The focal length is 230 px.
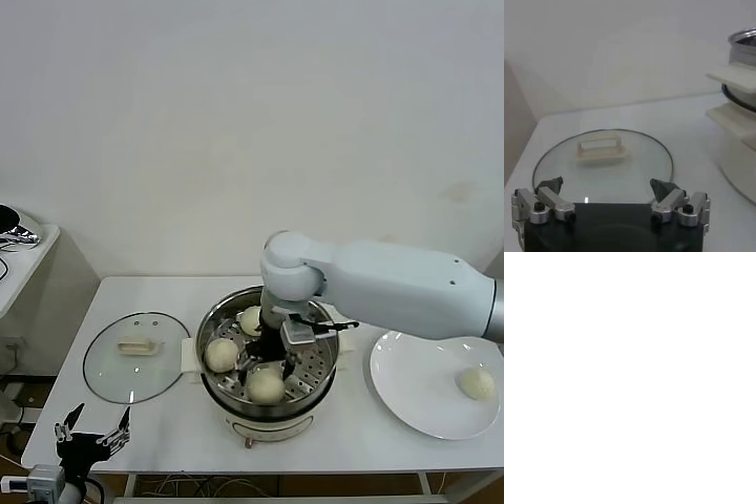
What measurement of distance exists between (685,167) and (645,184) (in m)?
0.089

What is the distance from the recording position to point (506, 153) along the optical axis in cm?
74.7

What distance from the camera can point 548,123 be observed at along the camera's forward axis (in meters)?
0.647

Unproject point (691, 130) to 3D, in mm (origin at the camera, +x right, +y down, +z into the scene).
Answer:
(144, 11, 559)

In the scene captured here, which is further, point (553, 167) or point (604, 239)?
point (553, 167)

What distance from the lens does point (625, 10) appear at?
0.602m

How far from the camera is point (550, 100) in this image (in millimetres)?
687

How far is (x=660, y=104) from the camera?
70.2 cm

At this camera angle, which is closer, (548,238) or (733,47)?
(548,238)

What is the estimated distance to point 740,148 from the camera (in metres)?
0.349

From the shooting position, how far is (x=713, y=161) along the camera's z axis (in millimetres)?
453

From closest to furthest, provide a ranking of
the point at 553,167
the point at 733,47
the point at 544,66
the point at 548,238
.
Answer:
1. the point at 548,238
2. the point at 733,47
3. the point at 553,167
4. the point at 544,66

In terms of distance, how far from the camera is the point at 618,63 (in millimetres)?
663

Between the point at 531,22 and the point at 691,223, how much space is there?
629mm

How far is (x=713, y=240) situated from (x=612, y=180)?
0.605 ft

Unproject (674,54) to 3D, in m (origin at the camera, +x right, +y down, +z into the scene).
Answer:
(0.125, -0.206, 0.674)

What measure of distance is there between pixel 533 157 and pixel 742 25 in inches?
25.68

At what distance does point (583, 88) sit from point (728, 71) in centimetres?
47.3

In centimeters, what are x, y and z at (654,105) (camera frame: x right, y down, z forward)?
(7.1, -6.1, 69.6)

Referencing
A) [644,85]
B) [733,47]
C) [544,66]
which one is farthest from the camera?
[644,85]

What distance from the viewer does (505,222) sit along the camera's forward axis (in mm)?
344

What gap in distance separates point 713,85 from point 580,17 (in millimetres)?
443
